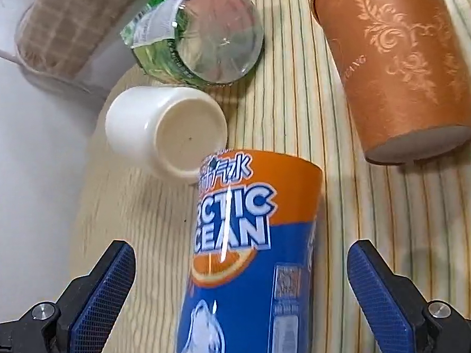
I'm curious, is the small white cup located at [163, 131] narrower than 3 cm? Answer in JSON. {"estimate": false}
Measured against the brown paper cup located at [379, 7], does the small white cup located at [163, 131] sit left or right in the frame? Answer in JSON. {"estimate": "left"}
Starting from the brown paper cup located at [379, 7], which way in the image do you go to reach the small white cup located at [163, 131]: up or down? Answer in JSON. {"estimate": "down"}
To reach where the small white cup located at [163, 131] sits, must the brown paper cup located at [379, 7] move closer to the camera or farther from the camera? Answer in JSON. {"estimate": "farther"}
